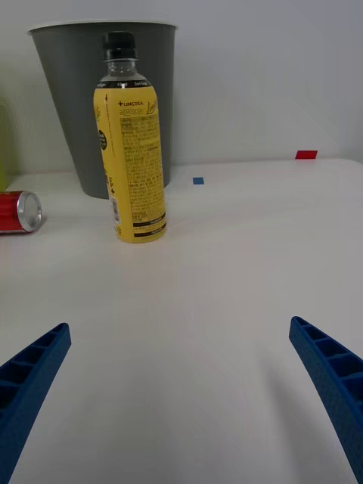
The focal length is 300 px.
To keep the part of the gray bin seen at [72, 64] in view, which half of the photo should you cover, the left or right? right
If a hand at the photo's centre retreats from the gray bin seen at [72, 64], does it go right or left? right
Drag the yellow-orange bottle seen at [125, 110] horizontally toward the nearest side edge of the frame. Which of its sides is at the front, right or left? left
